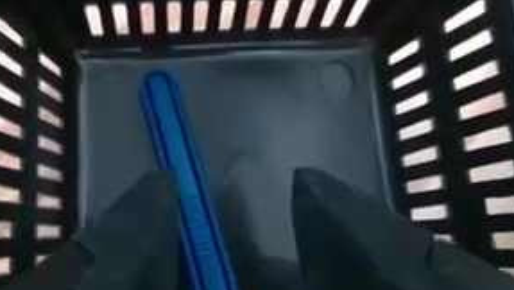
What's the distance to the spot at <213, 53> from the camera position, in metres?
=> 0.159 m
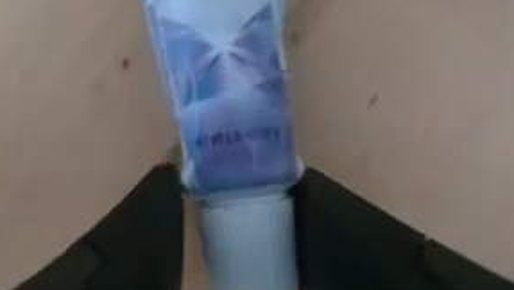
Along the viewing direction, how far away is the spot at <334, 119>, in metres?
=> 0.117 m
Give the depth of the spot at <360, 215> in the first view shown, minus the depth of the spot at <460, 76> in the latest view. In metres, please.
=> -0.033 m
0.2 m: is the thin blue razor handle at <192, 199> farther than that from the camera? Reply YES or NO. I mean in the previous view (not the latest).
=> NO
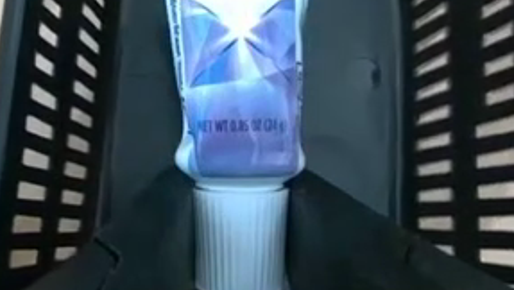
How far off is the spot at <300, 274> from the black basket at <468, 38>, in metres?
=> 0.079 m
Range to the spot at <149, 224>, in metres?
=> 0.080 m
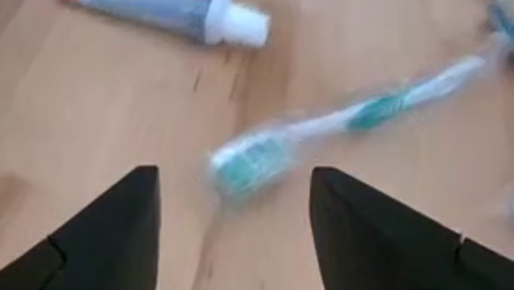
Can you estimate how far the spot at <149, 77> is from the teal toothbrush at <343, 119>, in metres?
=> 0.086 m
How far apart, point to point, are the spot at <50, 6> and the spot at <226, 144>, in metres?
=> 0.110 m
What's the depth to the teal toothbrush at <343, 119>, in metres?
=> 0.254 m
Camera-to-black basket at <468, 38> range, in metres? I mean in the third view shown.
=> 0.143 m
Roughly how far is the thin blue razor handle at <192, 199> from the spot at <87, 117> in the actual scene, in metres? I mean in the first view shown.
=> 0.037 m
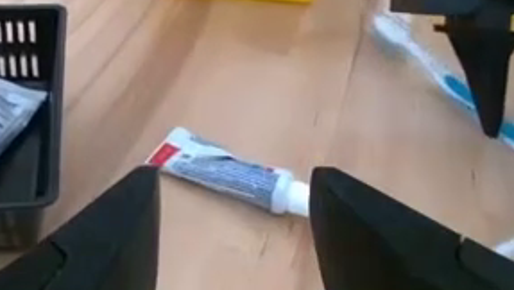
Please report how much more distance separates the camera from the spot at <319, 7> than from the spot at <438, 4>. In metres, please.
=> 0.152 m
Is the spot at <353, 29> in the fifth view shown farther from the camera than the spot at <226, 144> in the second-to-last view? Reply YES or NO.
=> YES
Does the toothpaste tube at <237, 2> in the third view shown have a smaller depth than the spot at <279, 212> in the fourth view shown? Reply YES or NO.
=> YES
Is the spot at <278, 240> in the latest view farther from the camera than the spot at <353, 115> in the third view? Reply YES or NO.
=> YES
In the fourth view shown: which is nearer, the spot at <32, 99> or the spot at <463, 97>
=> the spot at <32, 99>
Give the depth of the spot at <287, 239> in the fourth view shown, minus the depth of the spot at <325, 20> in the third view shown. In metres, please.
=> 0.053 m
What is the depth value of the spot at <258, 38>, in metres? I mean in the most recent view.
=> 0.445 m
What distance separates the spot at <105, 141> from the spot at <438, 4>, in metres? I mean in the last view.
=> 0.209 m
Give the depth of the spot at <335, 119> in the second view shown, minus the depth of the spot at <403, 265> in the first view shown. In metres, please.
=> 0.046 m
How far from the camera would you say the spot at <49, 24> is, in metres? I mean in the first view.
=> 0.131 m
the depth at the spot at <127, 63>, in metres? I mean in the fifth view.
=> 0.397 m
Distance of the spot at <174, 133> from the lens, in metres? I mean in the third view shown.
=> 0.164 m
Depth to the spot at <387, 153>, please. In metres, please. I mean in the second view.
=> 0.118 m
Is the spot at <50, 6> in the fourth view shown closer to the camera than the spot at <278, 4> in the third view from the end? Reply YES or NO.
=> NO
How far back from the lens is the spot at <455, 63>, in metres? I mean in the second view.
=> 0.118 m
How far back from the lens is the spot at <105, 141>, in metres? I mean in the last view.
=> 0.341 m
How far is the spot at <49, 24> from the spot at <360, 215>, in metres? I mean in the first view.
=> 0.087 m
